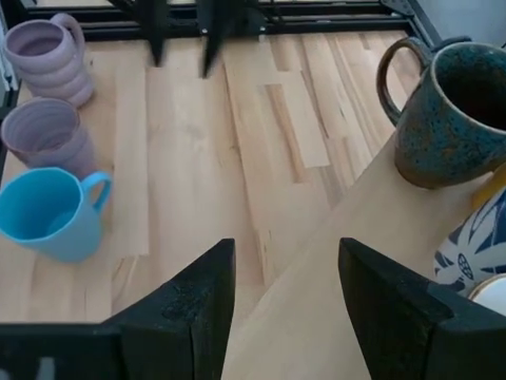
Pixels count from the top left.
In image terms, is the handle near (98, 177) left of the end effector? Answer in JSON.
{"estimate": true}
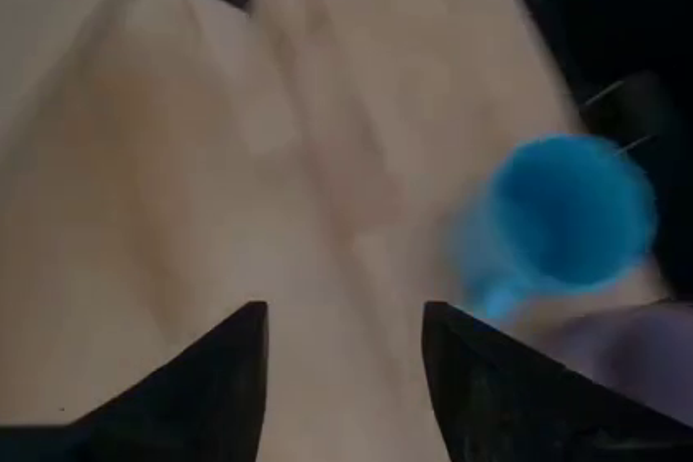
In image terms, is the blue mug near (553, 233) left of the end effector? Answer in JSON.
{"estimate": false}
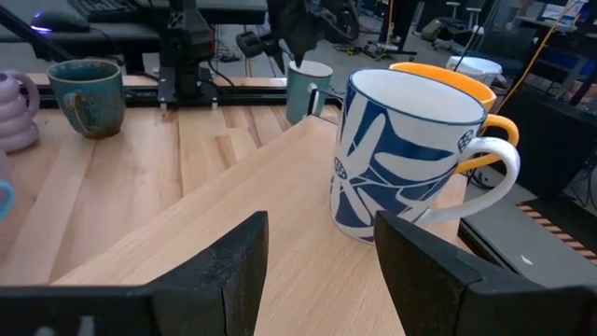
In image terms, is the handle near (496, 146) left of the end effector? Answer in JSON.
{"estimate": false}
